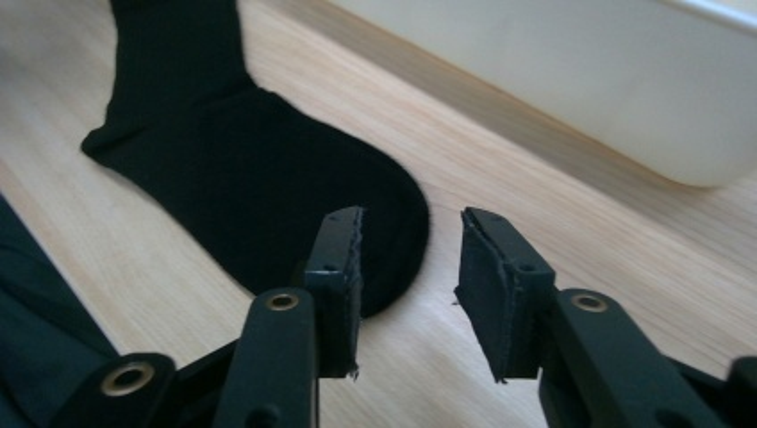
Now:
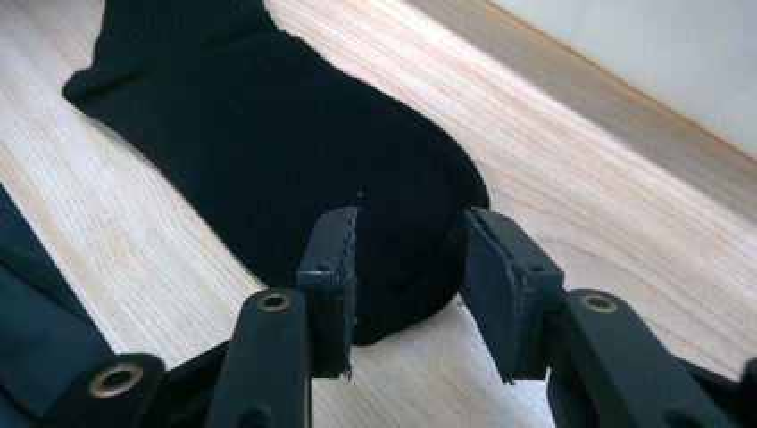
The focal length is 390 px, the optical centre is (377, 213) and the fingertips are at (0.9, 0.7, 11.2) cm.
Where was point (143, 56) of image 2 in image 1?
[147, 114]
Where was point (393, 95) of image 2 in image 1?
[354, 134]
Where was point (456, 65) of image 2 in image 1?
[406, 106]
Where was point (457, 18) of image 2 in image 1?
[406, 69]
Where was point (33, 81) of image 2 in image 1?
[53, 140]
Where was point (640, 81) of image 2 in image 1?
[555, 111]
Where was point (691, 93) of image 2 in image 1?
[589, 118]
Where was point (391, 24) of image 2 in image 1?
[352, 76]
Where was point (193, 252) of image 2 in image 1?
[191, 272]
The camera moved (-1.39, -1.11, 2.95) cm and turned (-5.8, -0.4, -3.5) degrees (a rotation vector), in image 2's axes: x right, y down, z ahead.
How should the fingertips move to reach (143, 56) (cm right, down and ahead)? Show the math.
Same point in image 1: (147, 114)
Lens distortion: small
Corrected for the turn = (147, 114) rotated by (5.8, 0.4, 3.5) degrees = (151, 57)
Shift in x = 151 - 143 = 8 px, too small to triangulate
Depth ~ 17.6 cm
Right of the camera ~ -10.7 cm
Down from the camera ~ -7.2 cm
From the fingertips = (right, down, depth) - fingertips = (-10.7, -7.2, 17.6) - (0.9, 0.7, 11.2) = (-11.6, -7.9, 6.4) cm
If I closed now, would that point be between the fingertips? no
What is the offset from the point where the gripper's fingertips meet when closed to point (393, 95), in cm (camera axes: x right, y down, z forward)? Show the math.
Same point in image 1: (354, 134)
Lens distortion: small
Corrected for the turn = (354, 134) rotated by (5.8, 0.4, 3.5) degrees = (362, 91)
Shift in x = 362 - 393 = -31 px
Pixels from centre = 362 - 377 = -15 px
Depth = (focal length * move right - pixels from centre * move ahead) / shift = (390 * (-1.39) - (-15) * 2.95) / (-31) = (-542.1 - (-44.25)) / (-31) = -497.85 / (-31) = 16.1 cm
Right of the camera = (x - centre x) * depth / focal length = (393 - 377) * 16.1 / 390 = 0.7 cm
Down from the camera = (y - centre y) * depth / focal length = (95 - 213) * 16.1 / 390 = -4.9 cm
From the fingertips = (right, down, depth) - fingertips = (0.7, -4.9, 16.1) - (0.9, 0.7, 11.2) = (-0.2, -5.6, 4.9) cm
If I closed now, would that point be between the fingertips? no
